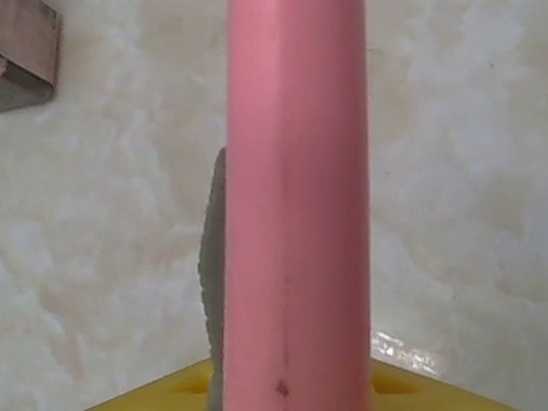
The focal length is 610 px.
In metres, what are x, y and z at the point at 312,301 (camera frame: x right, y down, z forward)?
(0.003, 0.008, 0.052)

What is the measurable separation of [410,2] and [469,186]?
9.2cm

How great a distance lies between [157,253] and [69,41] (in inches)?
5.63

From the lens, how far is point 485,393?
9.37 inches

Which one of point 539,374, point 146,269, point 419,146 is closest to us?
point 539,374

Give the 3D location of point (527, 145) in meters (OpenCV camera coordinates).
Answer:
(0.104, -0.025, 0.248)

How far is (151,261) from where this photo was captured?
30.3cm

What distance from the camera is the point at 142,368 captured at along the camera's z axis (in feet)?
0.96

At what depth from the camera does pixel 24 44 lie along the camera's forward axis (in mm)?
322

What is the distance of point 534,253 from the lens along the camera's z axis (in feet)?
0.79

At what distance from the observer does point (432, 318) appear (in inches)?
9.84

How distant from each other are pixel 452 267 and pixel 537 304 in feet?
0.11

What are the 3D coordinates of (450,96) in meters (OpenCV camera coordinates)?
(0.077, -0.048, 0.263)

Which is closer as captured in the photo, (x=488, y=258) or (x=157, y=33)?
(x=488, y=258)

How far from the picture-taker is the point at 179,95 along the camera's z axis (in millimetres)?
315

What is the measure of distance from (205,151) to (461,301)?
0.14 m

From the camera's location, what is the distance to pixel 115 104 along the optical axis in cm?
33.0

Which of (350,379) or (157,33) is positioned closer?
(350,379)

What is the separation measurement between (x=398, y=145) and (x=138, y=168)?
134mm

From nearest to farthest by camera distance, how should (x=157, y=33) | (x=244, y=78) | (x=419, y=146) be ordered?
(x=244, y=78) < (x=419, y=146) < (x=157, y=33)

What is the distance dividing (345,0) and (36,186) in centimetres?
31.7

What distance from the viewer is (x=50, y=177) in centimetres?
33.6

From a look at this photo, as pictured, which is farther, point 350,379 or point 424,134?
point 424,134
